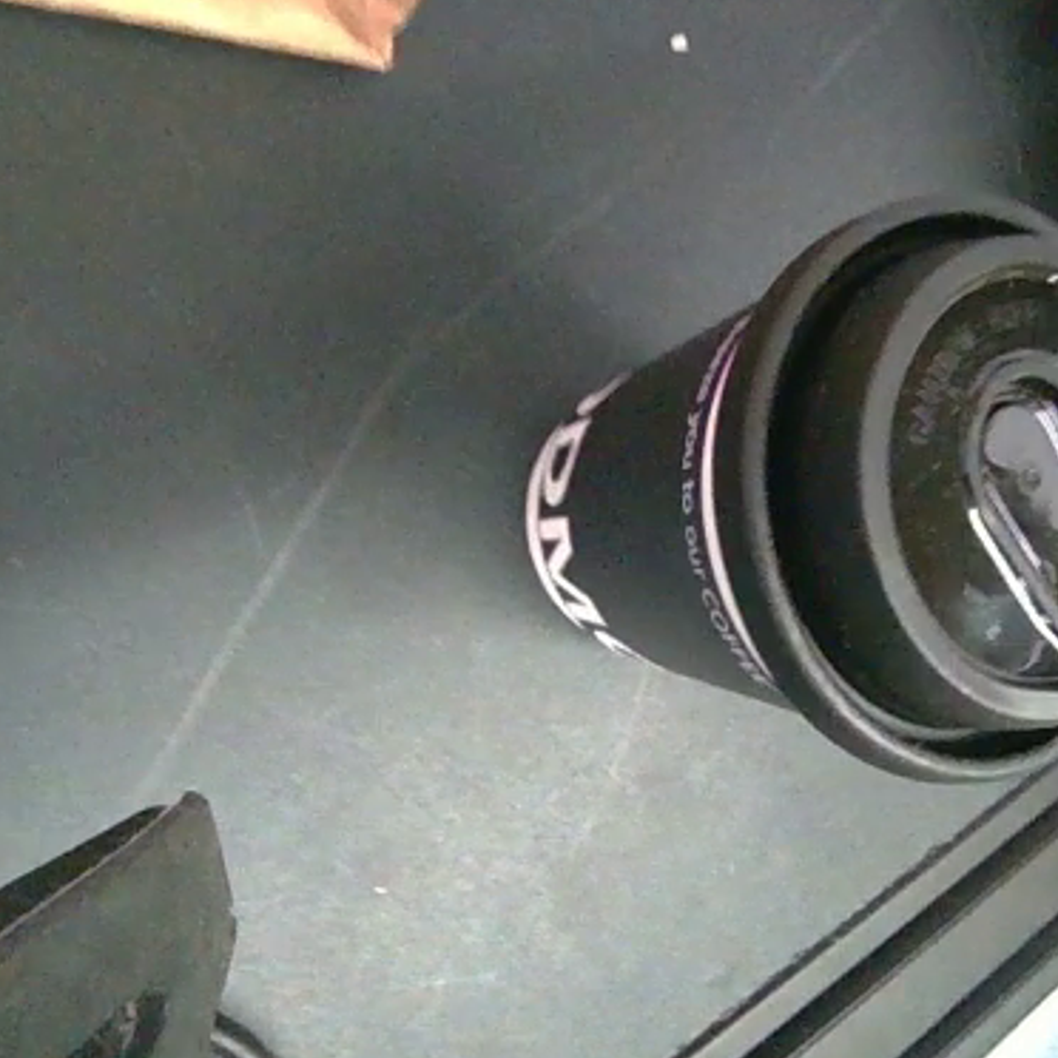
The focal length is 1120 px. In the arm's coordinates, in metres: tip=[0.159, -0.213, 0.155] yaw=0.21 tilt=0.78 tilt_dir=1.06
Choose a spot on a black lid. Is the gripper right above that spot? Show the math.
Black lid: pixel (982, 536)
Where the gripper would land: (281, 725)
Offset right in the image ≈ 0.065 m
Offset up in the image ≈ 0.033 m
Image right, in the arm's axes = (cos(yaw), sin(yaw)) = (cos(0.21), sin(0.21)) = (0.978, 0.208)
Image up, in the arm's axes = (-sin(yaw), cos(yaw)) = (-0.208, 0.978)
Move = offset right · image right + offset up · image up = 0.065 · (0.978, 0.208) + 0.033 · (-0.208, 0.978) = (0.057, 0.046) m
New position = tip + move = (0.159, -0.213) + (0.057, 0.046) = (0.216, -0.167) m
Distance to move = √(0.057² + 0.046²) = 0.073 m
Lined up (within 0.02 m)? 0.073 ≥ 0.02, so no
